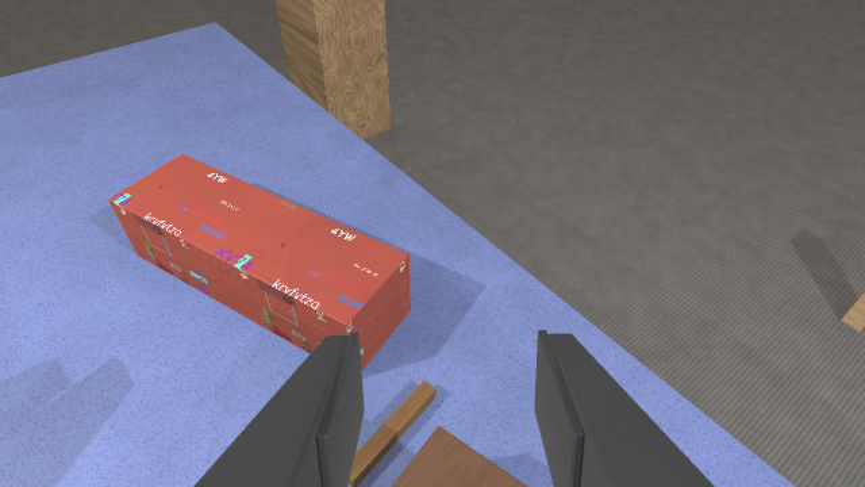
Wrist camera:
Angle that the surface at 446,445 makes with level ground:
0 deg
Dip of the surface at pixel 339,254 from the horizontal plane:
0 deg
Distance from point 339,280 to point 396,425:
9.8 centimeters
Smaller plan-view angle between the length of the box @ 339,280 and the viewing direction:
59 deg
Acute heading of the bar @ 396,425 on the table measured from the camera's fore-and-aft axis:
38 deg
